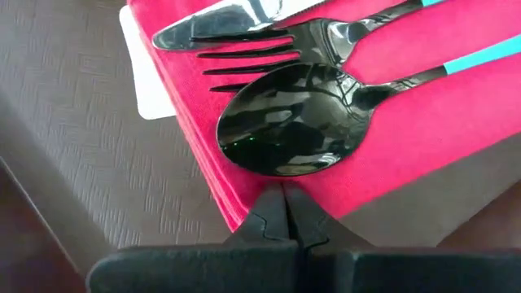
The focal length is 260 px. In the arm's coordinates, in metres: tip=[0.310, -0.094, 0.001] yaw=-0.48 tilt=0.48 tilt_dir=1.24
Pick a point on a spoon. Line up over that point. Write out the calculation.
Spoon: pixel (294, 125)
Spot straight below the gripper: (286, 194)
Error right in the picture ≈ 0.003 m
Error up in the picture ≈ 0.027 m
Picture right, in the arm's axes = (cos(yaw), sin(yaw)) = (cos(-0.48), sin(-0.48)) = (0.887, -0.462)
Picture up, in the arm's axes = (-sin(yaw), cos(yaw)) = (0.462, 0.887)
Move = error right × picture right + error up × picture up = 0.003 × (0.887, -0.462) + 0.027 × (0.462, 0.887) = (0.015, 0.023) m
Goal = tip + move = (0.310, -0.094) + (0.015, 0.023) = (0.325, -0.071) m
Distance to move = √(0.015² + 0.023²) = 0.027 m
Lined up before the move (within 0.02 m)? 0.027 ≥ 0.02, so no
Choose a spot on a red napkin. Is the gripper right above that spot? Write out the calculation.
Red napkin: pixel (453, 116)
Spot straight below the gripper: (286, 194)
Error right in the picture ≈ 0.069 m
Error up in the picture ≈ 0.032 m
Picture right, in the arm's axes = (cos(yaw), sin(yaw)) = (cos(-0.48), sin(-0.48)) = (0.887, -0.462)
Picture up, in the arm's axes = (-sin(yaw), cos(yaw)) = (0.462, 0.887)
Move = error right × picture right + error up × picture up = 0.069 × (0.887, -0.462) + 0.032 × (0.462, 0.887) = (0.076, -0.003) m
Goal = tip + move = (0.310, -0.094) + (0.076, -0.003) = (0.386, -0.097) m
Distance to move = √(0.076² + (-0.003)²) = 0.076 m
Lined up (within 0.02 m)? 0.076 ≥ 0.02, so no
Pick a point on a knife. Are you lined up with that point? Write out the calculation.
Knife: pixel (234, 16)
Spot straight below the gripper: (286, 194)
Error right in the picture ≈ -0.021 m
Error up in the picture ≈ 0.073 m
Picture right, in the arm's axes = (cos(yaw), sin(yaw)) = (cos(-0.48), sin(-0.48)) = (0.887, -0.462)
Picture up, in the arm's axes = (-sin(yaw), cos(yaw)) = (0.462, 0.887)
Move = error right × picture right + error up × picture up = -0.021 × (0.887, -0.462) + 0.073 × (0.462, 0.887) = (0.015, 0.074) m
Goal = tip + move = (0.310, -0.094) + (0.015, 0.074) = (0.325, -0.020) m
Distance to move = √(0.015² + 0.074²) = 0.076 m
Lined up (within 0.02 m)? 0.076 ≥ 0.02, so no
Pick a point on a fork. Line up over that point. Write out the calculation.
Fork: pixel (326, 37)
Spot straight below the gripper: (286, 194)
Error right in the picture ≈ 0.017 m
Error up in the picture ≈ 0.064 m
Picture right, in the arm's axes = (cos(yaw), sin(yaw)) = (cos(-0.48), sin(-0.48)) = (0.887, -0.462)
Picture up, in the arm's axes = (-sin(yaw), cos(yaw)) = (0.462, 0.887)
Move = error right × picture right + error up × picture up = 0.017 × (0.887, -0.462) + 0.064 × (0.462, 0.887) = (0.045, 0.049) m
Goal = tip + move = (0.310, -0.094) + (0.045, 0.049) = (0.355, -0.045) m
Distance to move = √(0.045² + 0.049²) = 0.067 m
Lined up before the move (within 0.02 m)? 0.067 ≥ 0.02, so no
